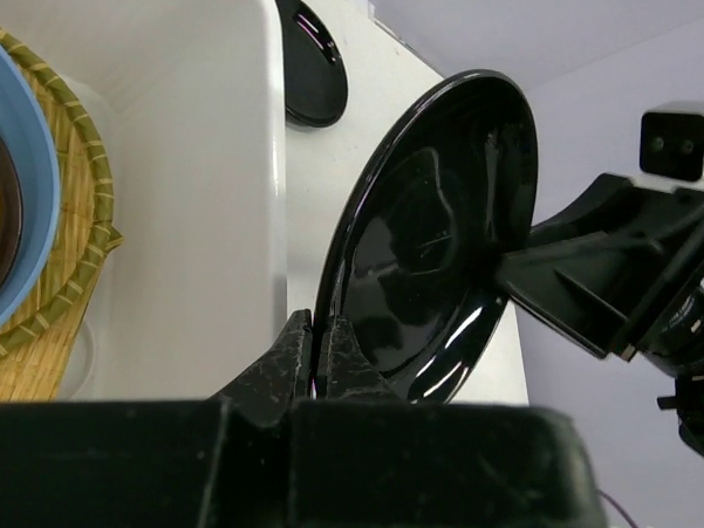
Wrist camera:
| more distant: the spot at pixel (564, 46) or the spot at pixel (67, 205) | the spot at pixel (564, 46) |
| more distant: the spot at pixel (202, 41) or the spot at pixel (634, 371) | the spot at pixel (634, 371) |
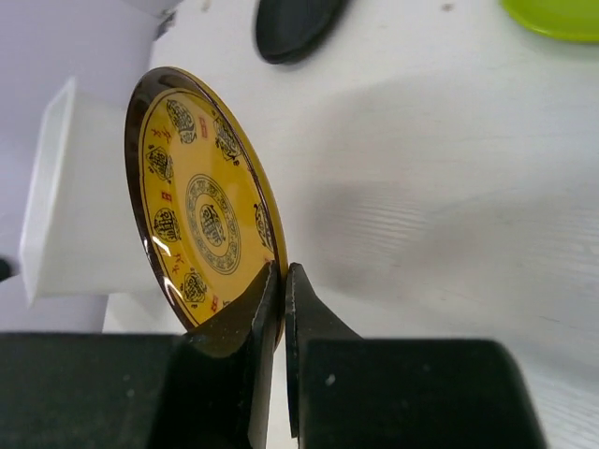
| more distant: the spot at pixel (527, 250) or the spot at pixel (284, 108) | the spot at pixel (284, 108) |
| more distant: the spot at pixel (30, 238) or the spot at pixel (110, 129) | the spot at pixel (30, 238) |
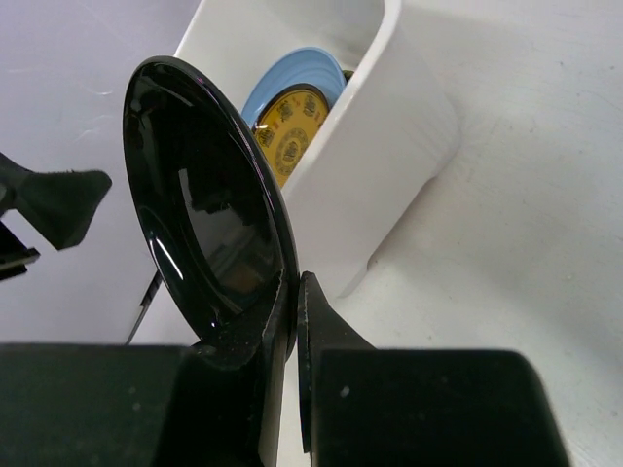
| more distant: the spot at pixel (55, 202) or the spot at pixel (180, 239) | the spot at pixel (55, 202) |
| more distant: the spot at pixel (445, 248) or the spot at pixel (164, 376) | the spot at pixel (445, 248) |
